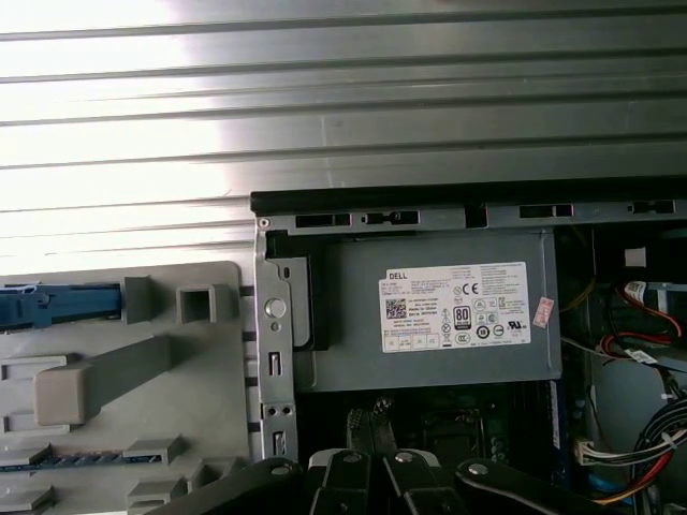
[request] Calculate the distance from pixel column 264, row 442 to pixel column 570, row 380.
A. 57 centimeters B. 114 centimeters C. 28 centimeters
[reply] C
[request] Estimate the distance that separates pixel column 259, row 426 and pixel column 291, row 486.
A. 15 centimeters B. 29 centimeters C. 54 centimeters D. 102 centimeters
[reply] B
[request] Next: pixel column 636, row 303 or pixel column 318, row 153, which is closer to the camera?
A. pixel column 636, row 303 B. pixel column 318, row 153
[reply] A
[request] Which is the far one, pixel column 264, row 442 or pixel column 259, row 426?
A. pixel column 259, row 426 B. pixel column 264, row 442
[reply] A
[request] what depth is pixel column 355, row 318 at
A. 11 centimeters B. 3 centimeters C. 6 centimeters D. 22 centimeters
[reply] D
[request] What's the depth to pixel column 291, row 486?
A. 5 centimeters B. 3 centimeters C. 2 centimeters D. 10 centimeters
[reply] D
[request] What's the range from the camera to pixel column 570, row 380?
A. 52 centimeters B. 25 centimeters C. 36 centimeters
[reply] C
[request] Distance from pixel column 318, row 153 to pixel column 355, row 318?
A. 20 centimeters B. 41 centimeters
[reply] A
